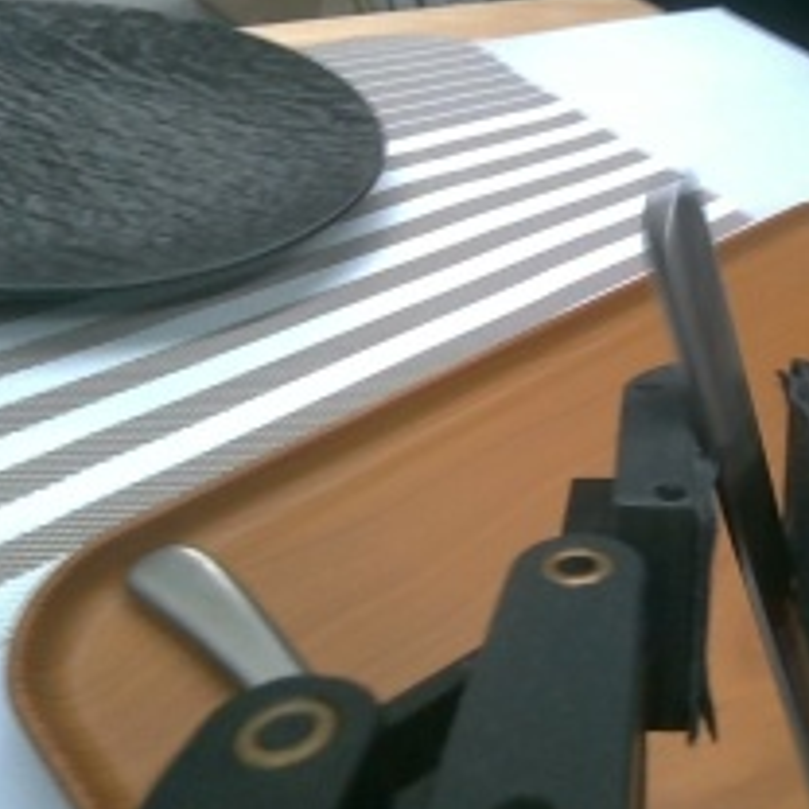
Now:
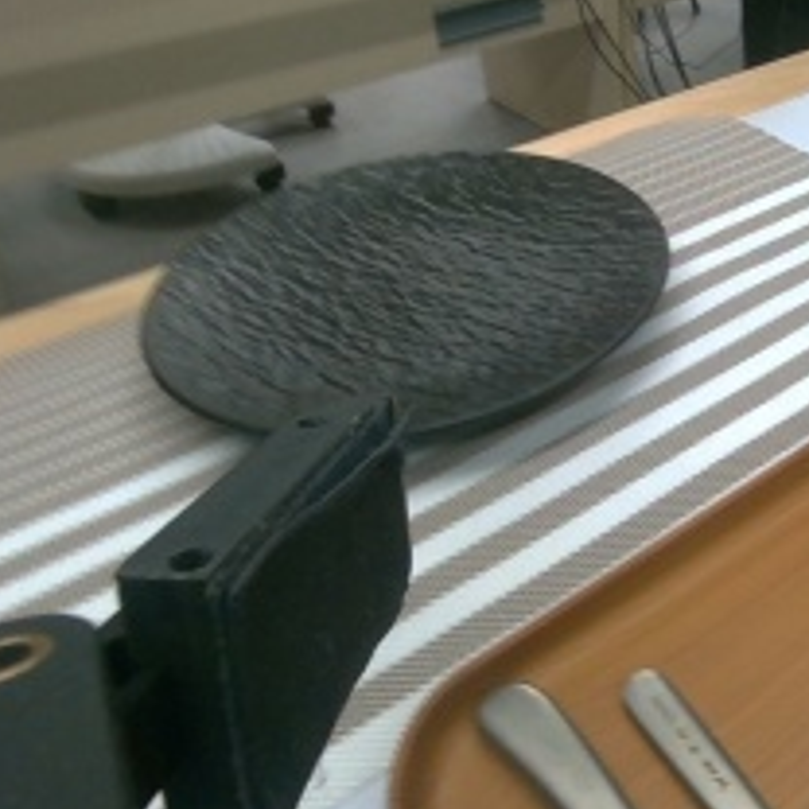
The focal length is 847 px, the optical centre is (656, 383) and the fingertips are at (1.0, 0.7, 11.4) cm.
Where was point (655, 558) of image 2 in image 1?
[329, 437]
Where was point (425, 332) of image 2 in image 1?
[93, 196]
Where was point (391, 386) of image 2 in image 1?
[42, 245]
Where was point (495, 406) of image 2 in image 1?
[173, 273]
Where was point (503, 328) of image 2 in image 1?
[190, 203]
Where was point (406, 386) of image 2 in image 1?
[62, 247]
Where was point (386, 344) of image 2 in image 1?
[40, 201]
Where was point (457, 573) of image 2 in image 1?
[117, 443]
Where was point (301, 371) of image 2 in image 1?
out of view
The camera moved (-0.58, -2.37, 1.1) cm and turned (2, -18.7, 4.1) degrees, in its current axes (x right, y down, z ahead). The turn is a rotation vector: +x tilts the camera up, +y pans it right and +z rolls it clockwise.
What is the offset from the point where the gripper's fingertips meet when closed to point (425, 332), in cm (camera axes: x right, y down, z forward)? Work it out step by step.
Same point in image 1: (93, 196)
Lens distortion: small
With the camera's turn undone = (93, 196) rotated by (-2, 18.7, -4.1) degrees = (424, 276)
Disparity in y = 276 - 332 = -56 px
Pixels from centre = 276 - 383 = -107 px
Depth = (focal length · move down - pixels from centre · move ahead) / disparity = (847 · (-2.37) - (-107) · 1.1) / (-56) = (-2007.39 - (-117.7)) / (-56) = -1889.69 / (-56) = 33.7 cm
Right of the camera = (x - centre x) · depth / focal length = (425 - 656) · 33.7 / 847 = -9.2 cm
Down from the camera = (y - centre y) · depth / focal length = (332 - 383) · 33.7 / 847 = -2.0 cm
Offset = (right, down, depth) - fingertips = (-9.2, -2.0, 33.7) - (1.0, 0.7, 11.4) = (-10.2, -2.7, 22.3) cm
Between the fingers? no
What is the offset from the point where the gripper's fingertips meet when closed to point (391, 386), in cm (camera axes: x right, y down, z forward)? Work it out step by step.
Same point in image 1: (42, 245)
Lens distortion: small
With the camera's turn undone = (42, 245) rotated by (-2, 18.7, -4.1) degrees = (389, 322)
Disparity in y = 322 - 386 = -64 px
Pixels from centre = 322 - 383 = -61 px
Depth = (focal length · move down - pixels from centre · move ahead) / disparity = (847 · (-2.37) - (-61) · 1.1) / (-64) = (-2007.39 - (-67.1)) / (-64) = -1940.29 / (-64) = 30.3 cm
Right of the camera = (x - centre x) · depth / focal length = (391 - 656) · 30.3 / 847 = -9.5 cm
Down from the camera = (y - centre y) · depth / focal length = (386 - 383) · 30.3 / 847 = 0.1 cm
Offset = (right, down, depth) - fingertips = (-9.5, 0.1, 30.3) - (1.0, 0.7, 11.4) = (-10.5, -0.6, 18.9) cm
Between the fingers? no
